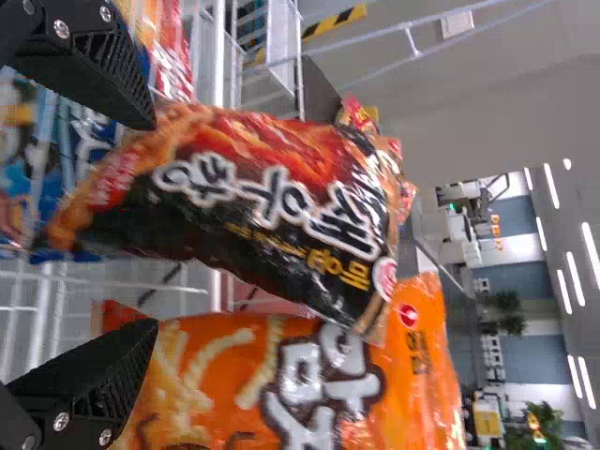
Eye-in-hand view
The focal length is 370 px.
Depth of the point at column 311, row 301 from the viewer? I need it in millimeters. around 202 mm
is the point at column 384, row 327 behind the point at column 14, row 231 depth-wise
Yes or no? no
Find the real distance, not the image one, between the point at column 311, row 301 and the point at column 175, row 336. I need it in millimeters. around 87 mm
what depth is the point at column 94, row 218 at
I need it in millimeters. around 221 mm
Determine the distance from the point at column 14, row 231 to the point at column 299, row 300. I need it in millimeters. around 249 mm
